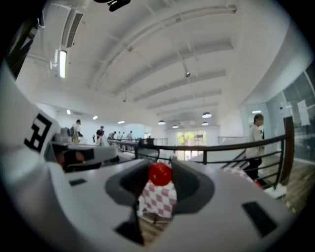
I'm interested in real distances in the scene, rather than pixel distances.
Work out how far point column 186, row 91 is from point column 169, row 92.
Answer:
about 1.00 metres
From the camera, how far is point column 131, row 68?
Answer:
about 2.40 metres
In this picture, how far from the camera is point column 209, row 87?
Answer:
about 3.40 metres
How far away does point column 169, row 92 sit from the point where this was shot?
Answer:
about 4.21 metres
